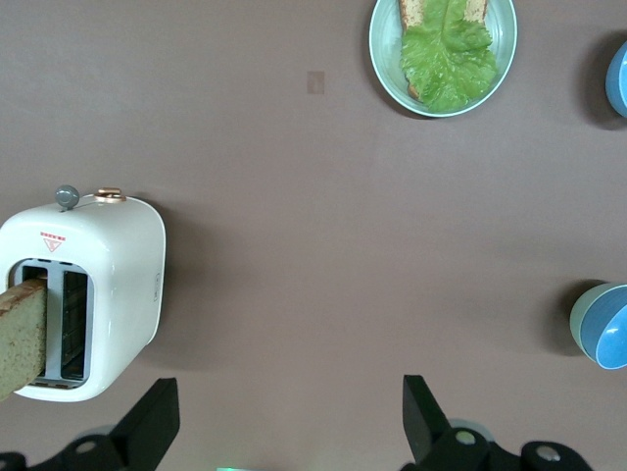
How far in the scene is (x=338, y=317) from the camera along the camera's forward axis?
0.60m

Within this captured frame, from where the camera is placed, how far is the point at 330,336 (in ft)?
1.99

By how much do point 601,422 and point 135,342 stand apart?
0.78 metres

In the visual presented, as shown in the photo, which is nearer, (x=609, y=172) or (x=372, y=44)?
(x=372, y=44)

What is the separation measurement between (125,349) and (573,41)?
728 millimetres

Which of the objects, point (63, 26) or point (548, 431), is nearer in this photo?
point (63, 26)

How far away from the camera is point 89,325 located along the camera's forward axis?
418mm

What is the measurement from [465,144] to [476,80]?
8.8cm

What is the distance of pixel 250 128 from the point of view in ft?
1.74

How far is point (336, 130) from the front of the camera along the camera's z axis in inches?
21.12

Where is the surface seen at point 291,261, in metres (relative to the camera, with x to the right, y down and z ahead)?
(-0.038, 0.033, 0.575)

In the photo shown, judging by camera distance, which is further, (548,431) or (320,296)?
(548,431)

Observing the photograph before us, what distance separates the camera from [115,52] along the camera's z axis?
1.657ft

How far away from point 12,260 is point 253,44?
0.39 m

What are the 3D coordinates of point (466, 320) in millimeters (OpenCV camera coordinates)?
(242, 130, 609)

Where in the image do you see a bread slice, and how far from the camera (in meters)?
[23,334], 0.389 meters

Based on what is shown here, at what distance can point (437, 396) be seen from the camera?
637 mm

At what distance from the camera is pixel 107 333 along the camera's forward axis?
42.3cm
